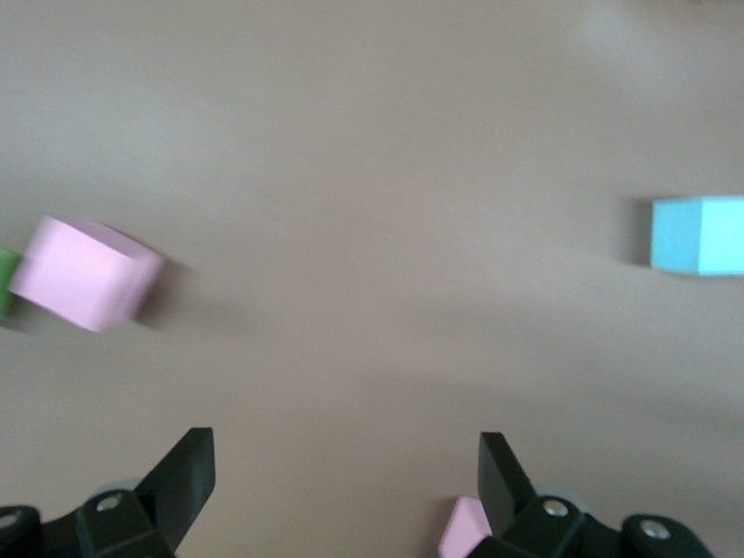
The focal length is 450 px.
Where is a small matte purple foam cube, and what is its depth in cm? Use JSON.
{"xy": [84, 272], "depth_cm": 32.4}
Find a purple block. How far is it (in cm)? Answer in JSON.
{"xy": [469, 528], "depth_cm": 40.6}
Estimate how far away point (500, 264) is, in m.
0.41
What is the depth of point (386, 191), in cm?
39.5
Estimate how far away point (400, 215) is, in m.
0.40
